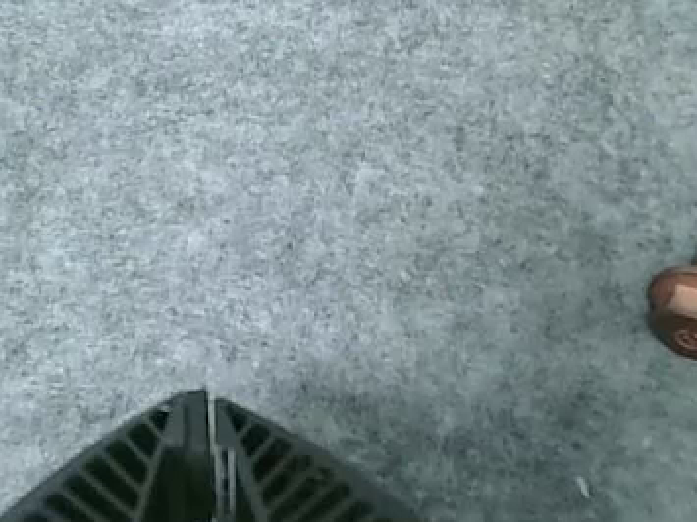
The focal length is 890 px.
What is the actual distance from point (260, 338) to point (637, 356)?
0.059m

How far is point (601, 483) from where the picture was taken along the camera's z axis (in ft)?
0.454

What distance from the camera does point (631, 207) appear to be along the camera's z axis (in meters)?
0.150

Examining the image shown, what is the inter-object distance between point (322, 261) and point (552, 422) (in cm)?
4.2

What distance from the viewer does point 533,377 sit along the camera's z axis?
0.464 ft

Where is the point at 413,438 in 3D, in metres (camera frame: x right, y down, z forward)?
(0.010, 0.026, 0.135)

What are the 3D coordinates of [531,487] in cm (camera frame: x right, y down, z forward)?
(2.7, 3.3, 13.6)

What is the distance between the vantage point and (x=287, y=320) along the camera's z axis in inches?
5.32

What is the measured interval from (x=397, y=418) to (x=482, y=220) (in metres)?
0.035

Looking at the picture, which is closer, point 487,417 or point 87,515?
point 87,515

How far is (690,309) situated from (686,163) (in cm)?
2.6

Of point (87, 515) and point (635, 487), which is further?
point (635, 487)

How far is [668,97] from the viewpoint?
15.5 cm

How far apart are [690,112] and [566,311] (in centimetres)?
4.0

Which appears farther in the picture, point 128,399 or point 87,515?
point 128,399

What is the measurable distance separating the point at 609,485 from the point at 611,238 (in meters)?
0.038

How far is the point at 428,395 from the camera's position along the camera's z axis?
0.450 feet

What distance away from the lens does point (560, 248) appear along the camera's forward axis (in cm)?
14.7

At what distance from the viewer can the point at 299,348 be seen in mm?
134

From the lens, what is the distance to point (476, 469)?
13.5cm

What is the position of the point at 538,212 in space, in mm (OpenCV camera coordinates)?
(30, -8, 147)
